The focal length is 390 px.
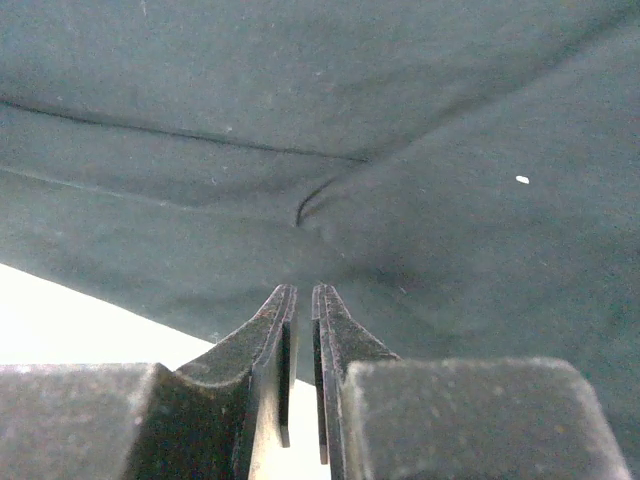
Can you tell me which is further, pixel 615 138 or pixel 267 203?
pixel 267 203

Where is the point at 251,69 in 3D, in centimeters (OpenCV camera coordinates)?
(-3.4, -8.3, 18.8)

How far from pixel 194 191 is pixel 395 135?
117 millimetres

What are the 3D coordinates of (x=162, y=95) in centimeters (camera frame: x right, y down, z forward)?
(-8.6, -7.9, 20.9)

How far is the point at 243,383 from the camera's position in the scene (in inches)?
2.32

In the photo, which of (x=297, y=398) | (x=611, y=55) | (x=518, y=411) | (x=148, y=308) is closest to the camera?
(x=518, y=411)

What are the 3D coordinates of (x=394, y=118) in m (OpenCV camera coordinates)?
(0.032, -0.055, 0.174)

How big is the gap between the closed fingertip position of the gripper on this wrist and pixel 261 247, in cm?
7.8

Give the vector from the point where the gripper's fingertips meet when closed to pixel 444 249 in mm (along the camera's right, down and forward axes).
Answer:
(64, -16, 39)

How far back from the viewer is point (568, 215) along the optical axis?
165 mm

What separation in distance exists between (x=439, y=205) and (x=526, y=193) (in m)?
0.037

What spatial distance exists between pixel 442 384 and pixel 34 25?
290 millimetres

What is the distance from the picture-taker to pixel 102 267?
0.270m

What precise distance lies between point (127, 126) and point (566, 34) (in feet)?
0.714

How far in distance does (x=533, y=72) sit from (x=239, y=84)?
0.131 meters

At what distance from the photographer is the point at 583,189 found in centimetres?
15.9

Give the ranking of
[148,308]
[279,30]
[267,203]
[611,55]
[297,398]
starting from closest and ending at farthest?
[611,55], [279,30], [267,203], [297,398], [148,308]

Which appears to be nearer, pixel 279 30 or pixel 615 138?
pixel 615 138

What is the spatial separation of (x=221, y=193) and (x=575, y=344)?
0.632 feet

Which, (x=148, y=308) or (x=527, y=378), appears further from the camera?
(x=148, y=308)

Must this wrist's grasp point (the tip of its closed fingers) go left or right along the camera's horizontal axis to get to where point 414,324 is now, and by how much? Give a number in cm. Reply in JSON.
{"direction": "right", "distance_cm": 5.4}

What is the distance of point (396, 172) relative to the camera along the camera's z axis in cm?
18.3

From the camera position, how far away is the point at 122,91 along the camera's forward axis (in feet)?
0.710

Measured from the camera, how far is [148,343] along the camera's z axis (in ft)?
0.925

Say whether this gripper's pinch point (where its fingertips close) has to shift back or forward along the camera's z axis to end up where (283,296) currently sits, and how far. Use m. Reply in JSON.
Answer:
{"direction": "back", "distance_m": 0.024}

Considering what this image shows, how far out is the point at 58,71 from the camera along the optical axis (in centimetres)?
22.7

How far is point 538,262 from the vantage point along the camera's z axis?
176 mm
